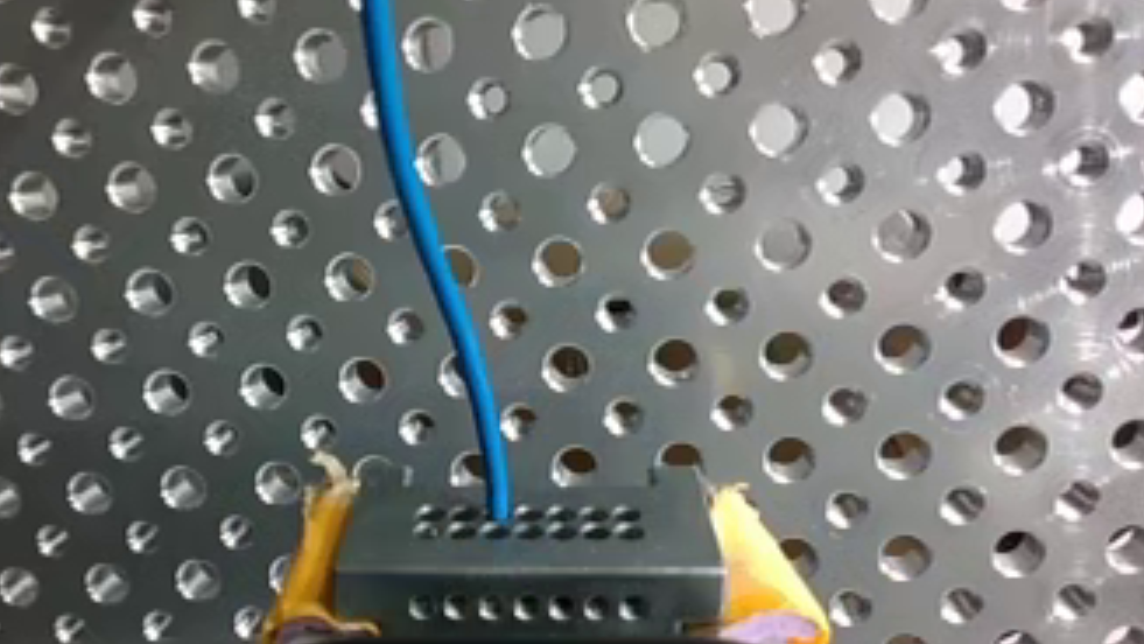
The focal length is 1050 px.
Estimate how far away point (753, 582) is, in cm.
12.1
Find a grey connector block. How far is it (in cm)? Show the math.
Pixel: (603, 561)
Edge pixels: (341, 553), (718, 553)
Span in the image = 718 - 341 = 377 px
True span: about 4.3 cm
Distance = focal length * true span / span in the image = 1050 * 4.3 / 377 = 12.0 cm
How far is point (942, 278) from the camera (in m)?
0.187
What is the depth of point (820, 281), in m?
0.189
